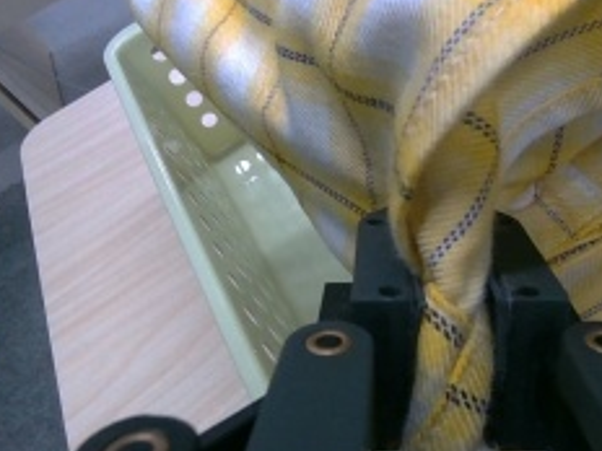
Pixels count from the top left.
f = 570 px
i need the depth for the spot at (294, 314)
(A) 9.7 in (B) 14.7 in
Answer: A
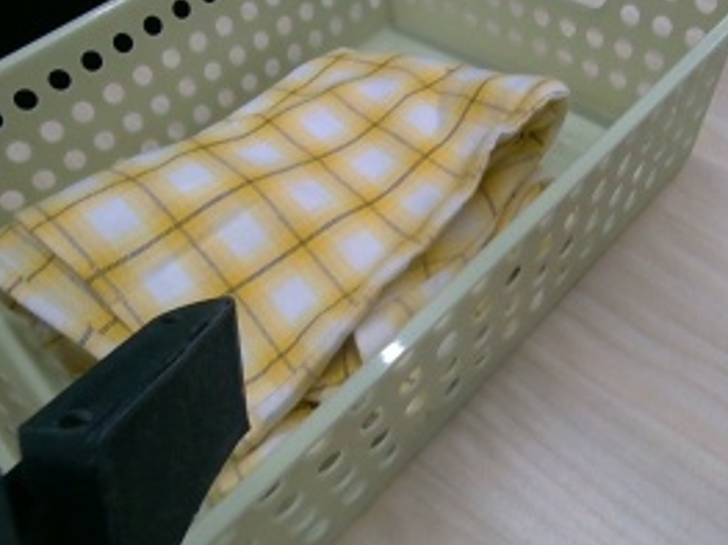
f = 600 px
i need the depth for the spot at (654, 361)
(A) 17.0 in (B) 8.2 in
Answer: B
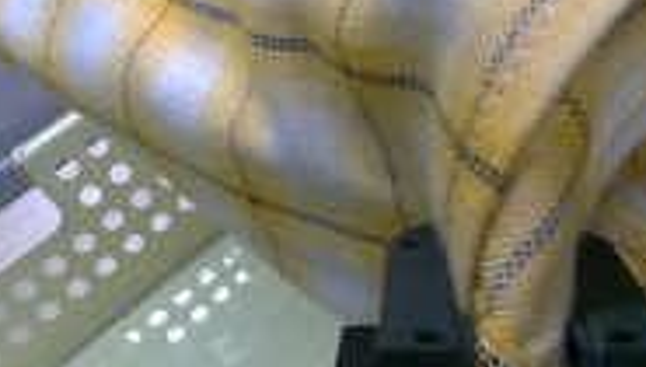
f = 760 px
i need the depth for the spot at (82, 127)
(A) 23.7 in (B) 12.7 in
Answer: B
